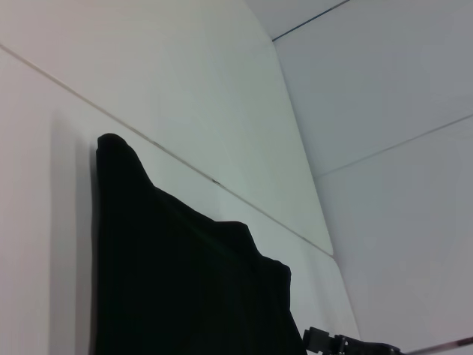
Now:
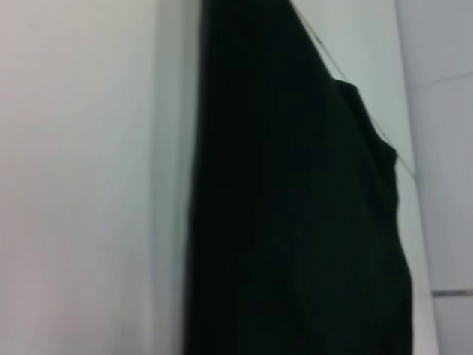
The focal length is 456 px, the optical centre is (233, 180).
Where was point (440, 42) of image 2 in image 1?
[334, 137]
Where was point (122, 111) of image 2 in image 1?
[35, 336]
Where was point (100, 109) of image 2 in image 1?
[17, 343]
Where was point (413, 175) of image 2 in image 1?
[331, 255]
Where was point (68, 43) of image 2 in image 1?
out of view
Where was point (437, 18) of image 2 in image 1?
[327, 117]
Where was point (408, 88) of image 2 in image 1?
[316, 179]
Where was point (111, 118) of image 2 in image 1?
[26, 347]
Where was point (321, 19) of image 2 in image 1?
[216, 162]
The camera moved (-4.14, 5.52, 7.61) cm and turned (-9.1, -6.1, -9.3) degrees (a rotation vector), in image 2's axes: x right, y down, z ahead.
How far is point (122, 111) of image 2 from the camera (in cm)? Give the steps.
In image 1: (35, 336)
Lens distortion: small
Corrected for the turn = (35, 336) rotated by (9.1, 6.1, 9.3) degrees = (81, 227)
Disparity in y = 227 - 111 = 116 px
Pixels from centre = 227 - 180 = 47 px
Depth = (focal length · move down - pixels from centre · move ahead) / disparity = (456 · 5.52 - 47 · 7.61) / 116 = (2517.12 - 357.67) / 116 = 2159.45 / 116 = 18.6 cm
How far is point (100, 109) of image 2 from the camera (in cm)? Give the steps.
In image 1: (17, 343)
Lens distortion: small
Corrected for the turn = (17, 343) rotated by (9.1, 6.1, 9.3) degrees = (64, 230)
Disparity in y = 230 - 109 = 121 px
Pixels from centre = 230 - 180 = 50 px
Depth = (focal length · move down - pixels from centre · move ahead) / disparity = (456 · 5.52 - 50 · 7.61) / 121 = (2517.12 - 380.5) / 121 = 2136.62 / 121 = 17.7 cm
